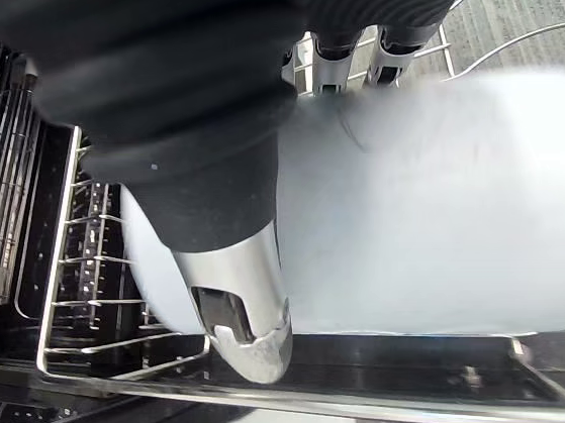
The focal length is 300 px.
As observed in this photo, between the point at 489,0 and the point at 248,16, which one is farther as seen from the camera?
the point at 489,0

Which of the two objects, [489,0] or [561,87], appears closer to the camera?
[561,87]

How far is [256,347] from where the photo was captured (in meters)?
0.077

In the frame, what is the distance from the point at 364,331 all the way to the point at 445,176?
0.054m

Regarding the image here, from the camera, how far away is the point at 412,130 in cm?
9.1

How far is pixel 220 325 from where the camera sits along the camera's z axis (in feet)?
0.241

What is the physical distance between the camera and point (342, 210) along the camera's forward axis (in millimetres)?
92

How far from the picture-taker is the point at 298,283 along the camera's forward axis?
0.312 ft

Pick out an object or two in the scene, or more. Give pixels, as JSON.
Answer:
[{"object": "cup", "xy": [430, 207]}]

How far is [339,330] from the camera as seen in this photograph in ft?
0.324

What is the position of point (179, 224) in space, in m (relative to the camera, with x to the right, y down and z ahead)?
(-0.022, 0.003, 0.062)

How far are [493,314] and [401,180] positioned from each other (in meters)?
0.051

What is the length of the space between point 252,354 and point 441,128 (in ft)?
0.264

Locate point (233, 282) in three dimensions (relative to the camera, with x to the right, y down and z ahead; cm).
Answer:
(-1.1, 1.6, 6.9)

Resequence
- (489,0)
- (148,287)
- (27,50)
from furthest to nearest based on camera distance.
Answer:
(489,0), (148,287), (27,50)

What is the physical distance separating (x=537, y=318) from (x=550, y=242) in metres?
0.026

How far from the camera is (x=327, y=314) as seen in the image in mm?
96

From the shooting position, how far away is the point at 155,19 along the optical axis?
44 mm
